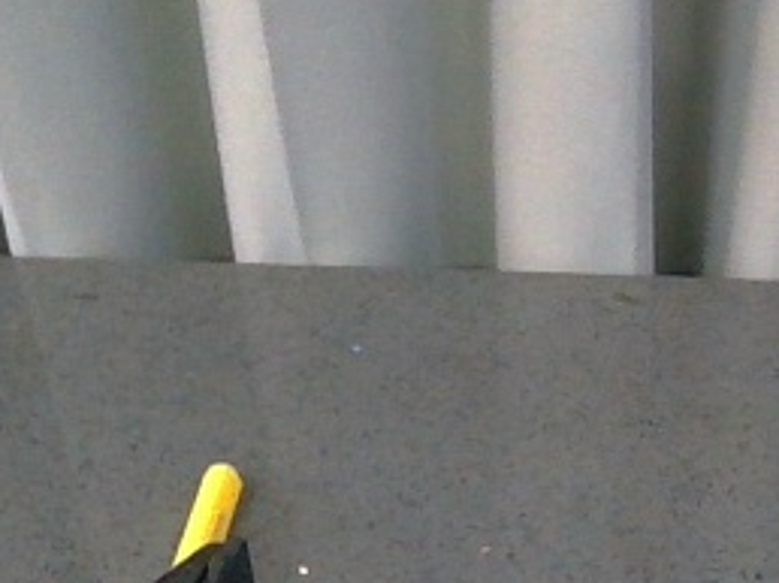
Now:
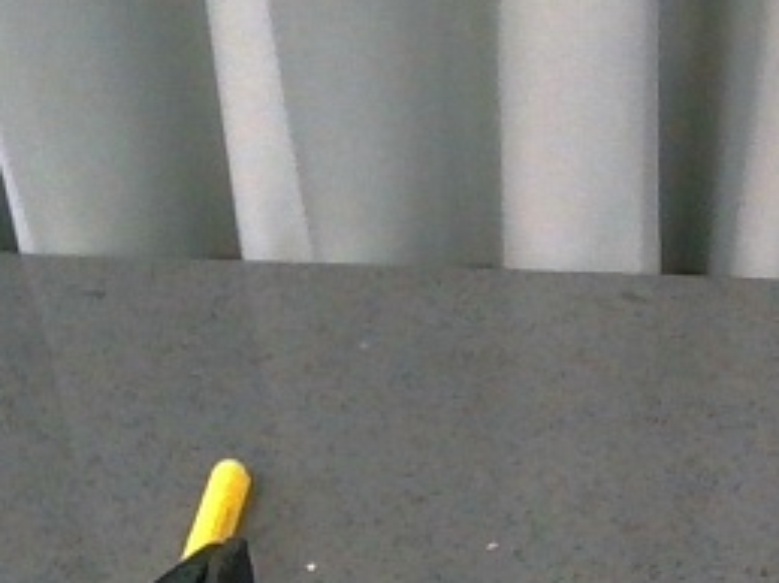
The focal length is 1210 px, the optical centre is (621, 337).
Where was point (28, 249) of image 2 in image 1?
[20, 252]
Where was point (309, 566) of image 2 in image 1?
[301, 570]
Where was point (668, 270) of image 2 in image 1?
[663, 271]
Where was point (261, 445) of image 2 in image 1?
[253, 449]
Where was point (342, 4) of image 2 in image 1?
[334, 6]
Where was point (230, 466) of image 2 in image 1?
[223, 470]
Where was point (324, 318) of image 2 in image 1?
[317, 321]
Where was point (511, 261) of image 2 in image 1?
[505, 263]
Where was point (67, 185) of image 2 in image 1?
[59, 188]
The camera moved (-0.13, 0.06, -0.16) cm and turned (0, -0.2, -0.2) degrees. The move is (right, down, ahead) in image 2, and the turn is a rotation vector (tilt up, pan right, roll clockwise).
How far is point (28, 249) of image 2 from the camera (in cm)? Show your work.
Match in image 1: (20, 252)
Lens distortion: small
Corrected for the turn = (20, 252) rotated by (0, 0.2, 0.2) degrees = (26, 250)
Shift in x = 26 - 28 = -2 px, too small to triangulate
Estimated depth: about 65.7 cm
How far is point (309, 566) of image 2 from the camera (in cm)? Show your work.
Match in image 1: (301, 570)
Lens distortion: small
Corrected for the turn = (301, 570) rotated by (0, 0.2, 0.2) degrees = (305, 569)
Shift in x = 305 - 309 = -4 px, too small to triangulate
Estimated depth: about 45.9 cm
